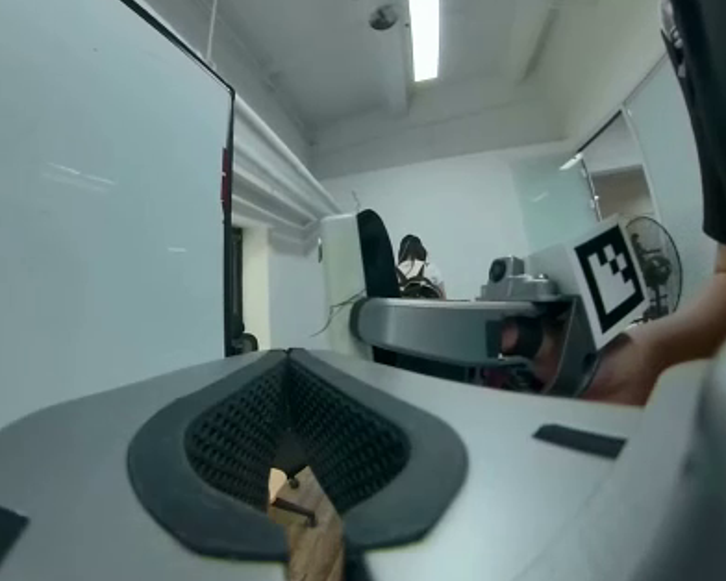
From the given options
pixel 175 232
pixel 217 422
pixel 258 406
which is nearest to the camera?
pixel 217 422

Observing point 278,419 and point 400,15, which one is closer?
point 278,419

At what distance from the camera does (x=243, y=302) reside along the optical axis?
7.968 feet

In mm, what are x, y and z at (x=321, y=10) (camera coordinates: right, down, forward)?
(-201, -2309, 1591)

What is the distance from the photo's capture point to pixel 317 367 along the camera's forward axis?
0.326 ft

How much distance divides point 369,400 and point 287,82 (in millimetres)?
3312

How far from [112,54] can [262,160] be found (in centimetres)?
150.4

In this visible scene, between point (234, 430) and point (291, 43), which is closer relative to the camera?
point (234, 430)

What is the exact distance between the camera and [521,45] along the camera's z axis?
2262 millimetres

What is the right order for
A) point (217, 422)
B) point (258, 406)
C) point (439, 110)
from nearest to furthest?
point (217, 422) < point (258, 406) < point (439, 110)

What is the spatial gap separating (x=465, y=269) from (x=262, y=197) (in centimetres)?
235.7

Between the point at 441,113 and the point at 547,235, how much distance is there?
6.379 ft

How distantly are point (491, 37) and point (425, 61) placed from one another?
1.21 metres

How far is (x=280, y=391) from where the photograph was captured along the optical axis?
10.3 centimetres

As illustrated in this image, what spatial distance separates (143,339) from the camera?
0.32m

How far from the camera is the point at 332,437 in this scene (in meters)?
0.09

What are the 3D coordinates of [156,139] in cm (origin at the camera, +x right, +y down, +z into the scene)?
(-31.8, -22.8, 31.3)

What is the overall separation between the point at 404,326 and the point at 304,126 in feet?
12.73

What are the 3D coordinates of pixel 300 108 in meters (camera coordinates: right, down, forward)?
(-0.682, -2.241, 2.905)

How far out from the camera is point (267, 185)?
6.615 feet

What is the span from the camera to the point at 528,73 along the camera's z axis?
287.6 cm

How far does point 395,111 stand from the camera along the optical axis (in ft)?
10.63

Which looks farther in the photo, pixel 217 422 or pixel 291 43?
pixel 291 43
